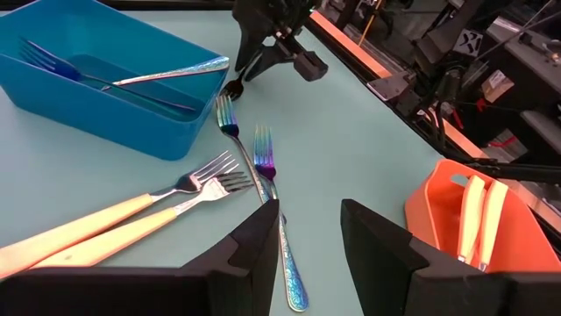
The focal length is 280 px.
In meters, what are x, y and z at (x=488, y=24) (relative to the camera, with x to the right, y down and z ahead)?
(0.296, -0.197, 0.404)

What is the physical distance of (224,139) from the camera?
1.120ft

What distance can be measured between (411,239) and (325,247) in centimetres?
24.0

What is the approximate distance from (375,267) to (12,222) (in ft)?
0.859

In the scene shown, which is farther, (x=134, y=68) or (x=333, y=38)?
(x=333, y=38)

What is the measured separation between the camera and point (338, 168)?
1.265 ft

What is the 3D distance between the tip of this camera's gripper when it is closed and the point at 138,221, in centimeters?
18.1

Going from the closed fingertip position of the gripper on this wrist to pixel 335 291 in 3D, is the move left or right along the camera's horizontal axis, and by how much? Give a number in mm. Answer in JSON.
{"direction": "right", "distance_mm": 40}

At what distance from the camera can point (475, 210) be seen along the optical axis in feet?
1.144

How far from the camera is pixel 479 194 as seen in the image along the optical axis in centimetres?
35.6

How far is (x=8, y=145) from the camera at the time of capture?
241 mm

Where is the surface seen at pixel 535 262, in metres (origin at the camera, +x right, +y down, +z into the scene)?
(0.290, 0.117, 0.323)

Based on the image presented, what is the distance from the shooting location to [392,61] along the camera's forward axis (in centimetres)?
328.2

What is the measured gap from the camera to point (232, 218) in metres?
0.280

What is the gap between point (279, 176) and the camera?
33.7cm

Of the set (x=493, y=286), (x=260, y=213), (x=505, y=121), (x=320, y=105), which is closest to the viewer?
(x=493, y=286)

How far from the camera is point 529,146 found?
2.308 ft

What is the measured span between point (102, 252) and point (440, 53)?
0.485 m

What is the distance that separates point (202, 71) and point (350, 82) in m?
0.328

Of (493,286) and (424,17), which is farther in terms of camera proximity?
(424,17)

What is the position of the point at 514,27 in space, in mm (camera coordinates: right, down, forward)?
(629, -361, 762)

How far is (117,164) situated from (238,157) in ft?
0.406

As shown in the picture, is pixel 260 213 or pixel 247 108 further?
pixel 247 108

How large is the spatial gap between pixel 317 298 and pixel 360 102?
14.24 inches

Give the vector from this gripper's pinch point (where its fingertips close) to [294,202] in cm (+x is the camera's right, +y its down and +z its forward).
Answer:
(0.3, 2.8, 21.3)

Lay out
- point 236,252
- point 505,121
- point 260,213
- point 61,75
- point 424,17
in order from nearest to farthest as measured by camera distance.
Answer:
point 236,252 → point 260,213 → point 61,75 → point 505,121 → point 424,17

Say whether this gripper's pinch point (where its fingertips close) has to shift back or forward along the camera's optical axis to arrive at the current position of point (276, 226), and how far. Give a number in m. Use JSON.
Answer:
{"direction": "back", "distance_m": 0.025}
